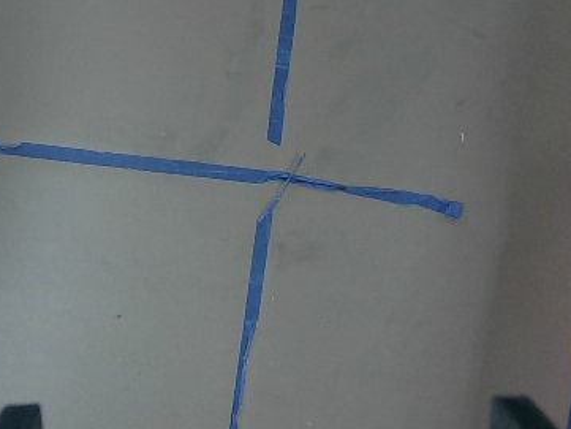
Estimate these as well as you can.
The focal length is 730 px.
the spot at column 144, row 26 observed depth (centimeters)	48.5
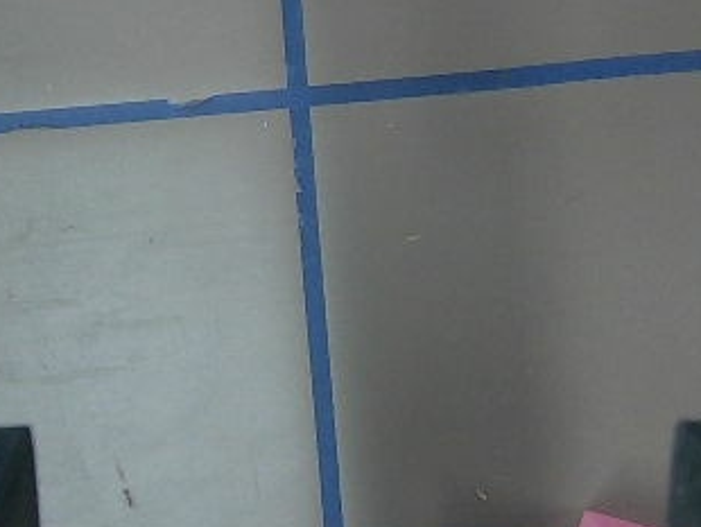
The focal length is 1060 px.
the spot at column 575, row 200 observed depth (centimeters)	52.2
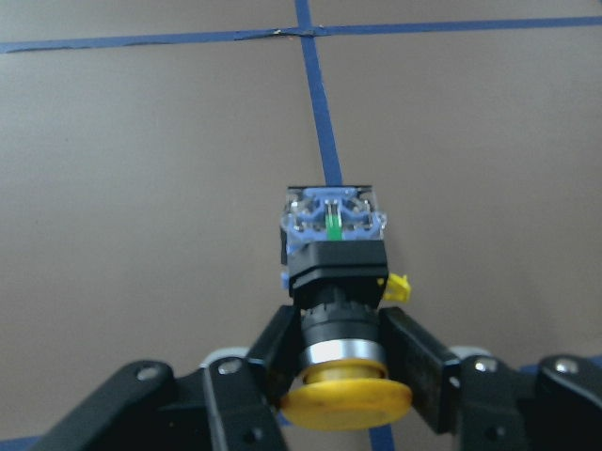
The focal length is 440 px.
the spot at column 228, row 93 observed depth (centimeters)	28.3
